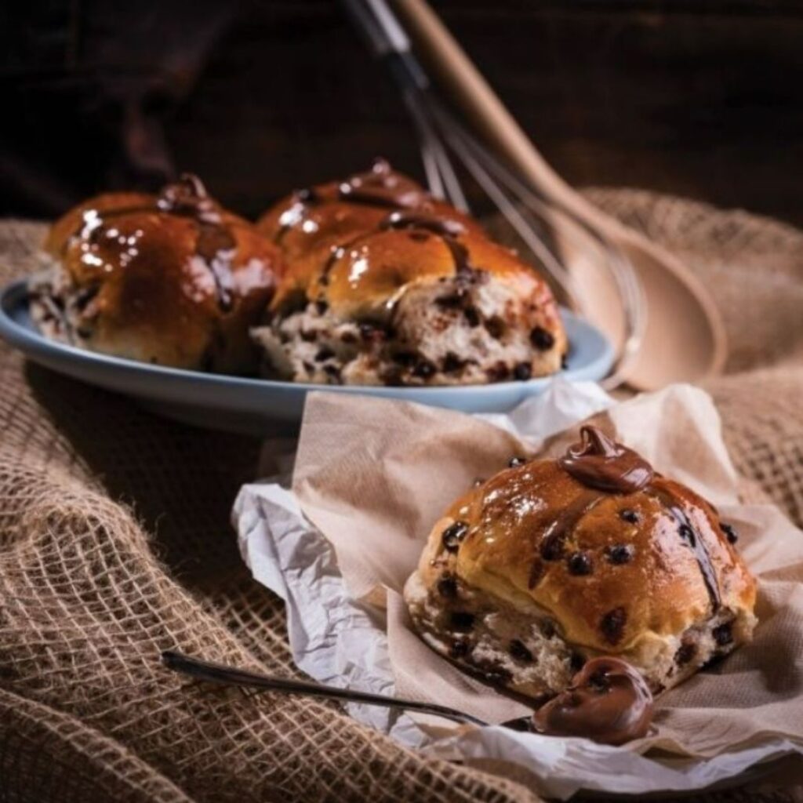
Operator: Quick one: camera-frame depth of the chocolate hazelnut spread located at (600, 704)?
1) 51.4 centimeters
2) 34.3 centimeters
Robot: 1
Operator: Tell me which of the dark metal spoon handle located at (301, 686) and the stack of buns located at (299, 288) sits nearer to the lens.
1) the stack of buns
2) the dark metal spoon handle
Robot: 2
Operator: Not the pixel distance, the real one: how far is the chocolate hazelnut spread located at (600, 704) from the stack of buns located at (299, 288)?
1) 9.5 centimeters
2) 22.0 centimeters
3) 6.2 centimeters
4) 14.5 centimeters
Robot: 2
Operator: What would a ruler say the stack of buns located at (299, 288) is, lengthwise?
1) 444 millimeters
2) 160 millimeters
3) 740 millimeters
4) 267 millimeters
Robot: 2
